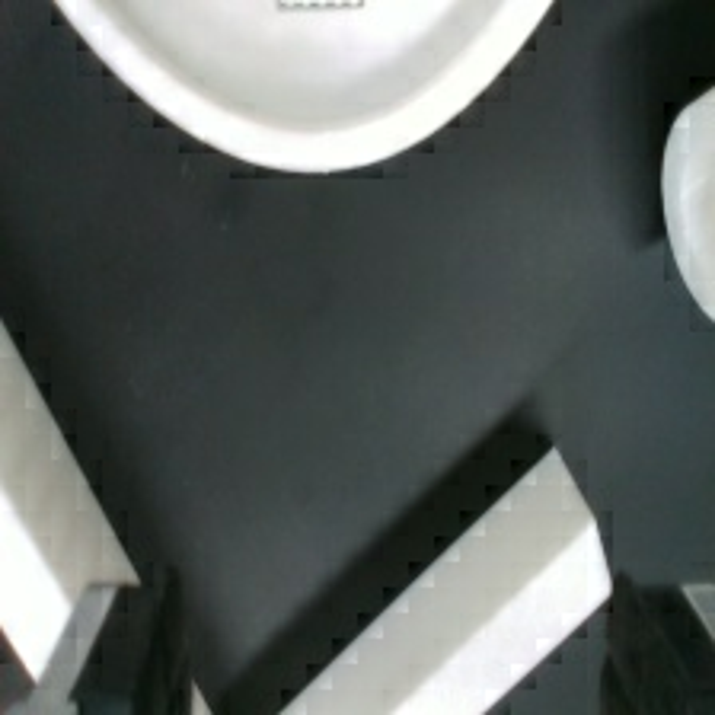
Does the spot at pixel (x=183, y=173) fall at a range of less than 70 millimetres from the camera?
no
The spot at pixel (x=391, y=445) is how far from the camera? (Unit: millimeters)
191
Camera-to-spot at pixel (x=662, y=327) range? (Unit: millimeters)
195
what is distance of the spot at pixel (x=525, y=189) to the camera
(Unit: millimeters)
176
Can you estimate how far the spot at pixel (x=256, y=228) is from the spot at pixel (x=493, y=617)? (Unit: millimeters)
113
